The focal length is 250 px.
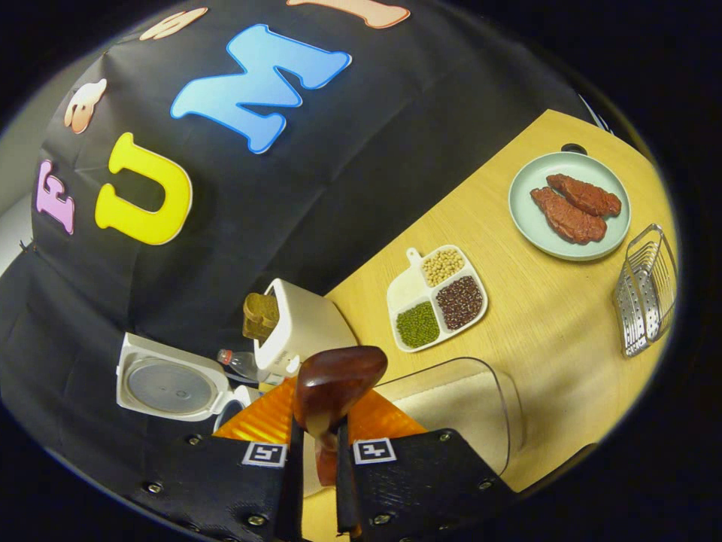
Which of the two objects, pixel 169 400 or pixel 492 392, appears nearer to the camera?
pixel 492 392

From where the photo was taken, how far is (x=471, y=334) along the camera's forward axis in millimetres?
298

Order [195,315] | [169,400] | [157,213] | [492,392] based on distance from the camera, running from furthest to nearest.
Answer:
[195,315]
[157,213]
[169,400]
[492,392]

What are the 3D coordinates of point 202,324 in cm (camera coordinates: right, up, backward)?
(-52.6, -20.8, -66.3)

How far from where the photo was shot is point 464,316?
310 millimetres

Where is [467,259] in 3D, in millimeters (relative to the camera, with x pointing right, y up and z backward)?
(168, 21, -352)

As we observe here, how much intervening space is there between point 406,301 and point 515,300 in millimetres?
188

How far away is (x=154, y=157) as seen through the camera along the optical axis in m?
0.333

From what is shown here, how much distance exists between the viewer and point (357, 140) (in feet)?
1.436

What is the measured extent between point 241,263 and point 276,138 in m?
0.367

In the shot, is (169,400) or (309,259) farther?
(309,259)

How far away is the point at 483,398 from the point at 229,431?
0.263m

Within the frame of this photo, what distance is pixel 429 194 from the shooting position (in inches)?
21.10

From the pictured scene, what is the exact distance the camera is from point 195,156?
1.240 feet

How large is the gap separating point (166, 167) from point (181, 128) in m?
0.112

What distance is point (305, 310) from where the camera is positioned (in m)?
0.387

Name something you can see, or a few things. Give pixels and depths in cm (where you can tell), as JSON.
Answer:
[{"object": "wooden spoon", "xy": [334, 385], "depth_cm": 6.9}, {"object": "clear box", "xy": [465, 406]}]

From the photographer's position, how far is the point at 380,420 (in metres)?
0.087
